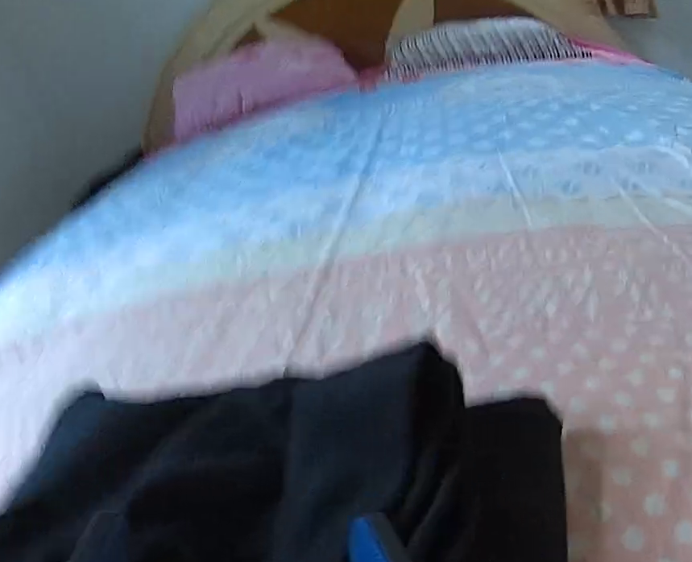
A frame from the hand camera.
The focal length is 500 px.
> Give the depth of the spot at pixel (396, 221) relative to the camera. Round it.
approximately 50 centimetres
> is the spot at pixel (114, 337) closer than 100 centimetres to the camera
yes
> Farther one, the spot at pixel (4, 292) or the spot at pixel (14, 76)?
the spot at pixel (14, 76)
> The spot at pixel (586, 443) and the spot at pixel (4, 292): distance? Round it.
approximately 93 centimetres
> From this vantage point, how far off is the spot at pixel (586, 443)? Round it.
approximately 20 centimetres
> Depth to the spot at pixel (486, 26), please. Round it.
approximately 139 centimetres
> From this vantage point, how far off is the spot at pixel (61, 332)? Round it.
approximately 51 centimetres
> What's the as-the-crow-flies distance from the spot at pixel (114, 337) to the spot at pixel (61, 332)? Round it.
approximately 12 centimetres
